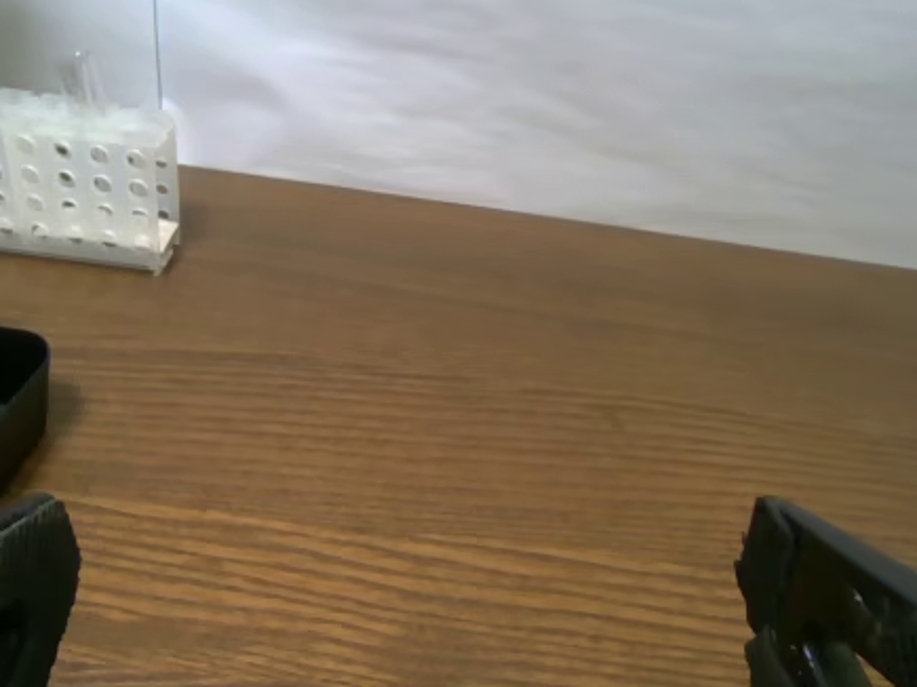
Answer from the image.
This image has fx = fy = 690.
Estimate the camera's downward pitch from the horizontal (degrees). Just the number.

34

